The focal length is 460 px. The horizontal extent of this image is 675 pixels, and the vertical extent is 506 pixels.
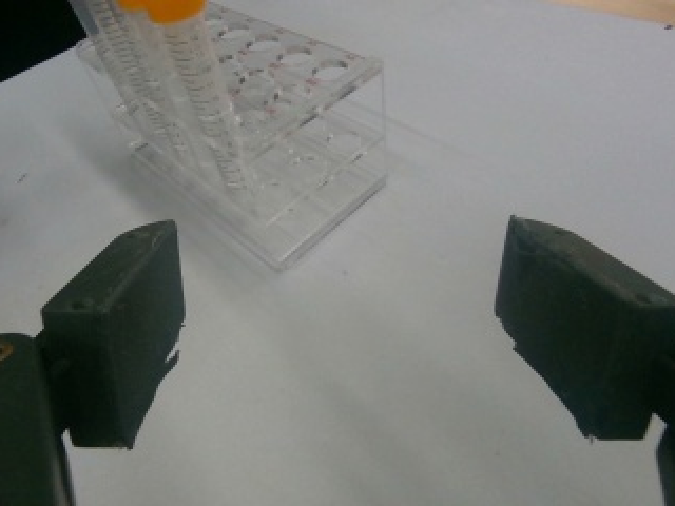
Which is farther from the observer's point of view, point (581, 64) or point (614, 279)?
point (581, 64)

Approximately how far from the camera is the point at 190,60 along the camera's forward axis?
6.61 inches

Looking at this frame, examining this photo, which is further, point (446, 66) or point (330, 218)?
point (446, 66)

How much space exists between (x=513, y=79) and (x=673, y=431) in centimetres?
27.3

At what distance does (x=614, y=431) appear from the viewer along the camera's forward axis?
0.077m

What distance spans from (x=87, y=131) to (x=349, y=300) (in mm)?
239

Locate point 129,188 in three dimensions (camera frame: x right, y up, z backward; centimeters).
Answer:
(-12.8, 3.9, -27.3)

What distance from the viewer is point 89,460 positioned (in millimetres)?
174

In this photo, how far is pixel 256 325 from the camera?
0.674ft

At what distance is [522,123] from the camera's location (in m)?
0.272

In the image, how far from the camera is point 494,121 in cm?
27.6

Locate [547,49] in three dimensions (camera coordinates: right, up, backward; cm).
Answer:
(14.0, 13.6, -31.5)

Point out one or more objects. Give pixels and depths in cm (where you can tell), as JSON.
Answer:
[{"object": "tube", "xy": [199, 95], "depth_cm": 18.0}, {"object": "clear rack", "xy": [315, 199]}]

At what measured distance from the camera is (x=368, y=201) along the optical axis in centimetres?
24.6

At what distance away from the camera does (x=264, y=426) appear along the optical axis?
0.177 meters

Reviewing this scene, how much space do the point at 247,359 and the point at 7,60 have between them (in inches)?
21.08

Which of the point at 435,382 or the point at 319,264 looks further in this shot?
the point at 319,264

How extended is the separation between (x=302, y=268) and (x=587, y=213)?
0.138 metres
